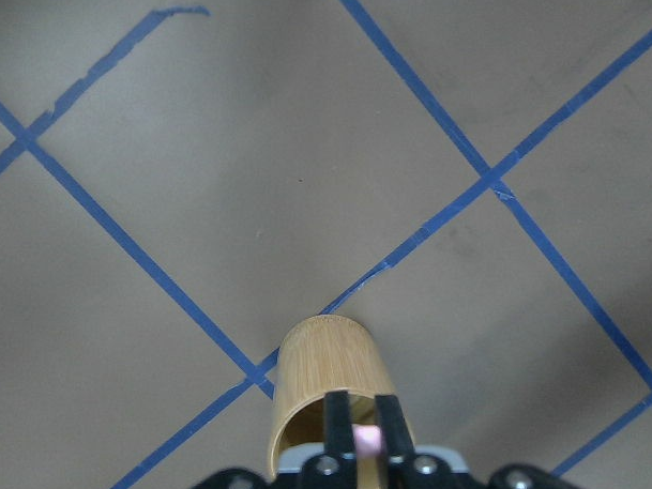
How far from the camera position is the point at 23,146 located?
0.360m

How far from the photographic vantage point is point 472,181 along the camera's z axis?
14.86 inches

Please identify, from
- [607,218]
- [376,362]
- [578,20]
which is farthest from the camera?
[607,218]

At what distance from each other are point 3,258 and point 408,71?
0.332m

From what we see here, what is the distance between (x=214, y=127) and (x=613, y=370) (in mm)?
372

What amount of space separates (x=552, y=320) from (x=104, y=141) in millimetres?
370

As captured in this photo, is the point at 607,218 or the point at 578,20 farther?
the point at 607,218

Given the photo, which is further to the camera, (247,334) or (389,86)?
(247,334)

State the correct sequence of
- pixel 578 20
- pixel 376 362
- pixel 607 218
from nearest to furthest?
1. pixel 376 362
2. pixel 578 20
3. pixel 607 218

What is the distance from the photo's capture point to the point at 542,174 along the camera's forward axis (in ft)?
1.242

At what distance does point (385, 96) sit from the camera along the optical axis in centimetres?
36.4

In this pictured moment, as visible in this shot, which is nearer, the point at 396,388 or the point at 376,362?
the point at 376,362

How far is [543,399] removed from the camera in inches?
16.14

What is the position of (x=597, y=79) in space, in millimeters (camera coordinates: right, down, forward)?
(201, -122, 368)

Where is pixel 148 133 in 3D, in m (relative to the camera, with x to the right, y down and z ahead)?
(-0.129, -0.081, 0.362)

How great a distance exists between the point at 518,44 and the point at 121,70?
286 millimetres

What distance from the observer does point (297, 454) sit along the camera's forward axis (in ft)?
0.422

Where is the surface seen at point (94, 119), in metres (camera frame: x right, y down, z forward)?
(-0.167, -0.091, 0.359)

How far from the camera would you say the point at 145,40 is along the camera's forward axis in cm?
35.1

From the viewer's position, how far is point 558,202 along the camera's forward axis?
38.3 centimetres

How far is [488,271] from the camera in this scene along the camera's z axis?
1.278 ft

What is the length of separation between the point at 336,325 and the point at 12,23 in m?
0.313

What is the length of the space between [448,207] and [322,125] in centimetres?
11.3
